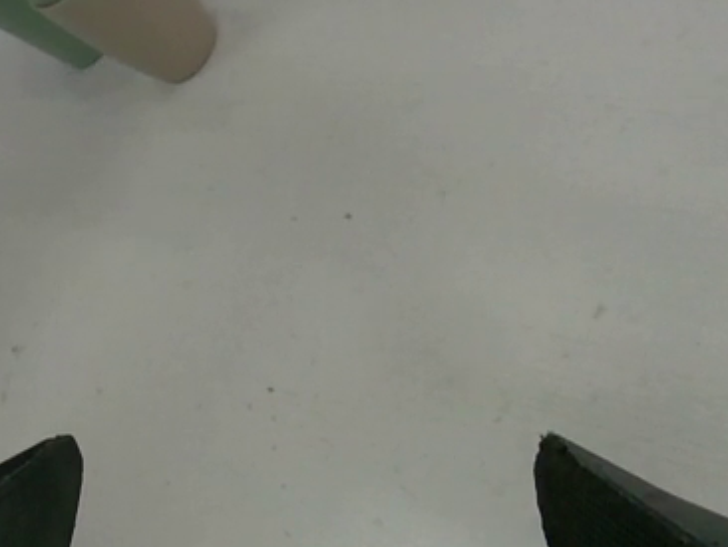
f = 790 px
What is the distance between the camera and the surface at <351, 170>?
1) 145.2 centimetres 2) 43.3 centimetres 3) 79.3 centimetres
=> 2
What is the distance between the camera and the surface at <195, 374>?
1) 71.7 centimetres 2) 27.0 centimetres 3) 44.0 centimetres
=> 3
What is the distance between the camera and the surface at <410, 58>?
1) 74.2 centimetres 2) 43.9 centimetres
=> 2
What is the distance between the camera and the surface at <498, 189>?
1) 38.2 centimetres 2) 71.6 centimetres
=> 1
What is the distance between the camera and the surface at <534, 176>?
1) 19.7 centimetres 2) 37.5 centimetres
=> 2
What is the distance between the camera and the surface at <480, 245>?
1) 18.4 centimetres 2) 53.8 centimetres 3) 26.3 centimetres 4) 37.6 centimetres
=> 4
